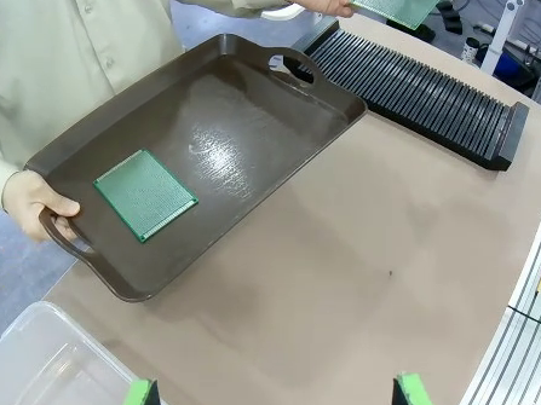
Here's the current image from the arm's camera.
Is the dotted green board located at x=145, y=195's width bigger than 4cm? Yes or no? yes
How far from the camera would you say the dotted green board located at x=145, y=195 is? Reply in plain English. The dotted green board located at x=145, y=195 lies at roughly 52.7cm from the camera.
